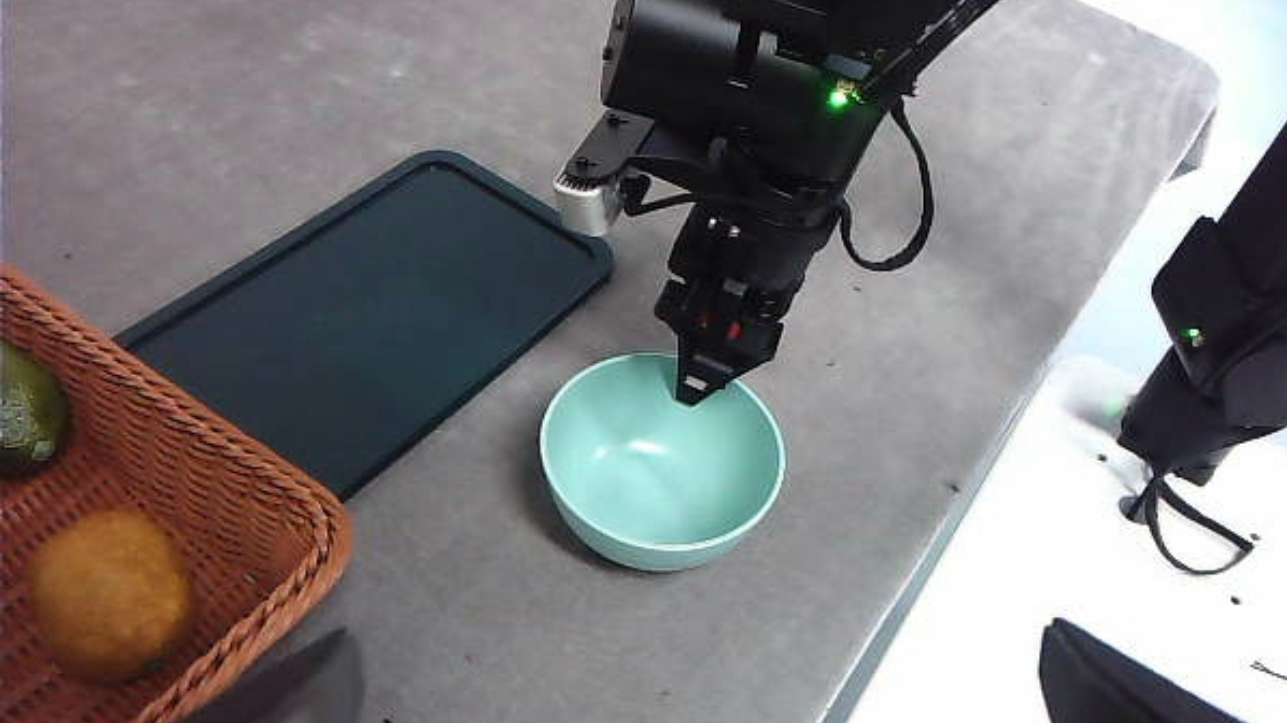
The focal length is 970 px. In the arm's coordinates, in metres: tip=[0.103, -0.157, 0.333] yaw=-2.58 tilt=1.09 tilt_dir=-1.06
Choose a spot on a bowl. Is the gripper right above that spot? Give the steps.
Bowl: at (666, 463)
Going straight down, the gripper lands: below the image
Offset right in the image ≈ 0.007 m
Offset up in the image ≈ 0.270 m
Image right, in the arm's axes = (cos(yaw), sin(yaw)) = (cos(-2.58), sin(-2.58)) = (-0.846, -0.533)
Image up, in the arm's axes = (-sin(yaw), cos(yaw)) = (0.533, -0.846)
Move = offset right × image right + offset up × image up = 0.007 × (-0.846, -0.533) + 0.270 × (0.533, -0.846) = (0.138, -0.232) m
Goal = tip + move = (0.103, -0.157) + (0.138, -0.232) = (0.241, -0.389) m
Distance to move = √(0.138² + (-0.232)²) = 0.270 m
Lined up (within 0.02 m)? 0.270 ≥ 0.02, so no
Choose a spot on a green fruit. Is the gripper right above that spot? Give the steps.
Green fruit: at (24, 412)
Going straight down, the gripper lands: below the image
Offset right in the image ≈ -0.282 m
Offset up in the image ≈ 0.233 m
Image right, in the arm's axes = (cos(yaw), sin(yaw)) = (cos(-2.58), sin(-2.58)) = (-0.846, -0.533)
Image up, in the arm's axes = (-sin(yaw), cos(yaw)) = (0.533, -0.846)
Move = offset right × image right + offset up × image up = -0.282 × (-0.846, -0.533) + 0.233 × (0.533, -0.846) = (0.363, -0.047) m
Goal = tip + move = (0.103, -0.157) + (0.363, -0.047) = (0.466, -0.204) m
Distance to move = √(0.363² + (-0.047)²) = 0.366 m
Lined up (within 0.02 m)? 0.366 ≥ 0.02, so no
